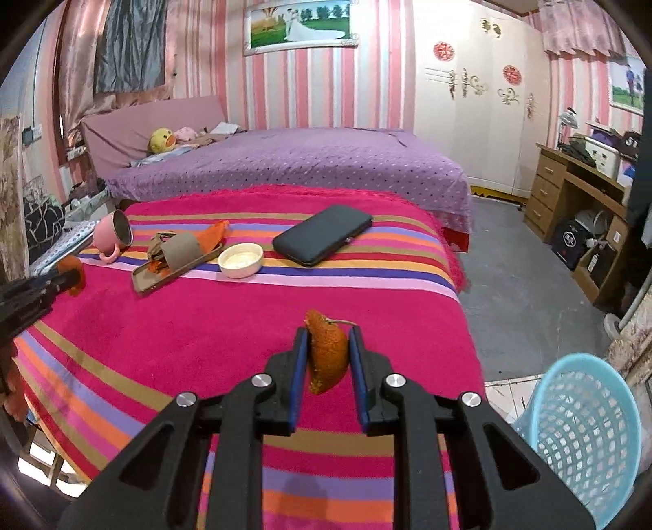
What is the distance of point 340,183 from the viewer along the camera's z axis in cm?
99.1

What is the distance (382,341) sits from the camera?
0.222m

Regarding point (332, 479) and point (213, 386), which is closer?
point (332, 479)

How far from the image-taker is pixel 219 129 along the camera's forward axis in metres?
2.362

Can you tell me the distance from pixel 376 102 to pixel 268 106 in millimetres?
1253

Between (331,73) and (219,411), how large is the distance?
3.063 meters

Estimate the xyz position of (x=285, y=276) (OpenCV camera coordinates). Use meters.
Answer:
(-0.050, 0.010, 0.301)

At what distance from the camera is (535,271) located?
44.77 inches

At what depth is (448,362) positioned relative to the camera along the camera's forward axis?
0.199 metres

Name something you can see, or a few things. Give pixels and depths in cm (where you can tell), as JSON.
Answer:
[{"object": "cardboard tube", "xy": [181, 250], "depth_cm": 30.6}, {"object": "brown tray", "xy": [143, 283], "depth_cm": 28.9}, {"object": "light blue mesh waste basket", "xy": [587, 432]}, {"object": "wooden desk", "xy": [583, 204]}]

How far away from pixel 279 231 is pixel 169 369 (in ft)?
0.858

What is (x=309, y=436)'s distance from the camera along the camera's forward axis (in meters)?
0.153

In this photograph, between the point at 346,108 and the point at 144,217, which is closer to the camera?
the point at 144,217

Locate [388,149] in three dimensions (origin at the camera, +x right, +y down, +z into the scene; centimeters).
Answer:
(30.5, -58.1, 111.5)

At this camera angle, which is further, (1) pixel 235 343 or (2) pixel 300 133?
(2) pixel 300 133

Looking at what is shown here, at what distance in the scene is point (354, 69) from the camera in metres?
2.123

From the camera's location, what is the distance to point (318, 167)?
97.3 centimetres

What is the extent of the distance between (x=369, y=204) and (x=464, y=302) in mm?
787
